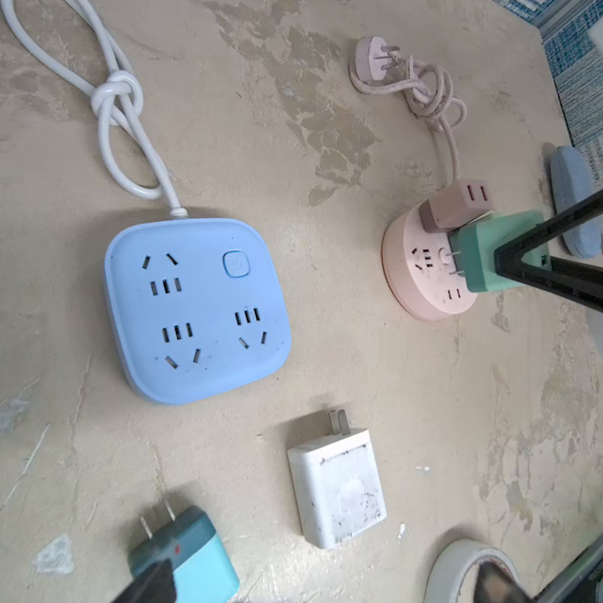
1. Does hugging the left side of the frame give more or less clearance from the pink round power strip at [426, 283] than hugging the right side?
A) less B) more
B) more
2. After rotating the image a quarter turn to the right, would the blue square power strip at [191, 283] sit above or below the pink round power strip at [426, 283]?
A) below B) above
B) above
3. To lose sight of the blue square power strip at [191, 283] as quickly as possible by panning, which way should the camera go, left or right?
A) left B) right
B) right
